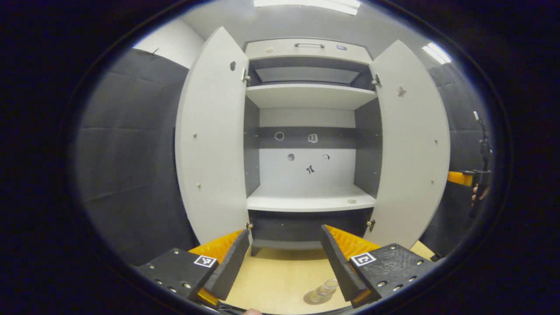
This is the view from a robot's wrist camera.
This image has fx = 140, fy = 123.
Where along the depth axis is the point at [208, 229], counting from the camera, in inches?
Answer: approximately 9.2 inches
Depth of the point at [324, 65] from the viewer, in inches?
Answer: approximately 17.7 inches
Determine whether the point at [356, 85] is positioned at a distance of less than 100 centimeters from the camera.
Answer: yes
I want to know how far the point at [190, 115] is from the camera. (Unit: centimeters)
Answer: approximately 19.5 centimeters
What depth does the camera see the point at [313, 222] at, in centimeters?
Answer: approximately 62.6 centimeters
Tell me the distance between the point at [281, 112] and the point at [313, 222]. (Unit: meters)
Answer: approximately 0.658 meters
